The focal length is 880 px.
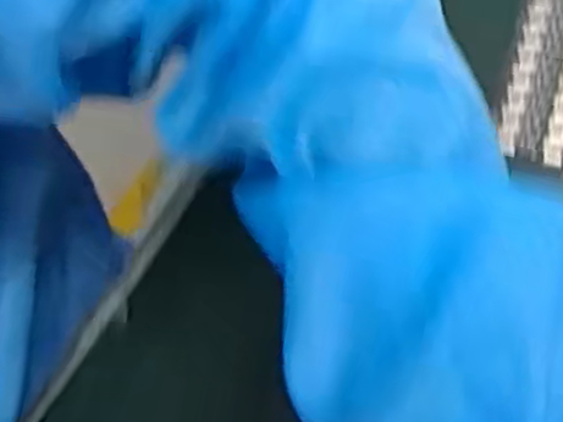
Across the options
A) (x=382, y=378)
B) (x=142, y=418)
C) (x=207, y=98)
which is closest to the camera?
(x=382, y=378)

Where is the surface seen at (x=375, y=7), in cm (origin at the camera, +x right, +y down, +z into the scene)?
(2.9, -6.2, 26.5)

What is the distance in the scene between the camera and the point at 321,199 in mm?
267

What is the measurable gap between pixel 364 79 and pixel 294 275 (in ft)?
0.206

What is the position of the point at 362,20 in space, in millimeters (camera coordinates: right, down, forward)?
(24, -57, 263)

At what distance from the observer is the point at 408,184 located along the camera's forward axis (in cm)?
24.9

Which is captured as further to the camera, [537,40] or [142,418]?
[142,418]

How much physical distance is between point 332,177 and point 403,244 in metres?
0.033

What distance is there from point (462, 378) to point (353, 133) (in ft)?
0.257

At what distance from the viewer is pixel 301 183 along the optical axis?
274mm

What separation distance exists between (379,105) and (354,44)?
2.0 centimetres

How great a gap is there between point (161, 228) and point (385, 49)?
0.138 meters

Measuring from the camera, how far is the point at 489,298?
234mm

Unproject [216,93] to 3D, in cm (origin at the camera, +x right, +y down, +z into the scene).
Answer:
(-2.0, -3.8, 28.6)

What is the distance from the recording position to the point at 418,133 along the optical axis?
254 millimetres

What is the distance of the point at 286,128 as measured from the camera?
274 millimetres

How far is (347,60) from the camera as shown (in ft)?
0.860

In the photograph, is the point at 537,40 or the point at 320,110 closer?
the point at 320,110

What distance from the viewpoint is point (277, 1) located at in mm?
265

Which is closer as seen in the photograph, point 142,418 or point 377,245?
point 377,245

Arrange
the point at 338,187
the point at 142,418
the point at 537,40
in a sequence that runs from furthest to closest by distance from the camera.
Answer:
the point at 142,418 > the point at 537,40 > the point at 338,187

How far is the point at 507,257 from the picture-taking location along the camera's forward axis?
23.7cm

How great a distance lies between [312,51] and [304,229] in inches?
2.13
